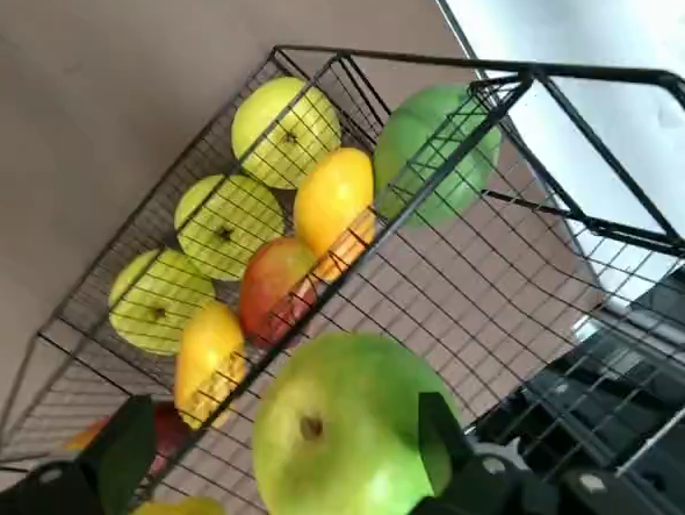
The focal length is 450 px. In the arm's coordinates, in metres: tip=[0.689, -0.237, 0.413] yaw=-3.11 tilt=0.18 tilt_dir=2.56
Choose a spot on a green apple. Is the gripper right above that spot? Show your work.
Green apple: at (341, 433)
Going straight down, the gripper lands at: (275, 312)
Gap right in the picture ≈ 0.016 m
Gap up in the picture ≈ -0.010 m
Picture right, in the arm's axes = (cos(yaw), sin(yaw)) = (cos(-3.11), sin(-3.11)) = (-1.000, -0.032)
Picture up, in the arm's axes = (-sin(yaw), cos(yaw)) = (0.032, -1.000)
Move = gap right × picture right + gap up × picture up = 0.016 × (-1.000, -0.032) + (-0.010) × (0.032, -1.000) = (-0.016, 0.009) m
New position = tip + move = (0.689, -0.237) + (-0.016, 0.009) = (0.673, -0.228) m
Length of the move = √((-0.016)² + 0.009²) = 0.018 m
Lined up (within 0.02 m)? 0.018 < 0.02, so yes
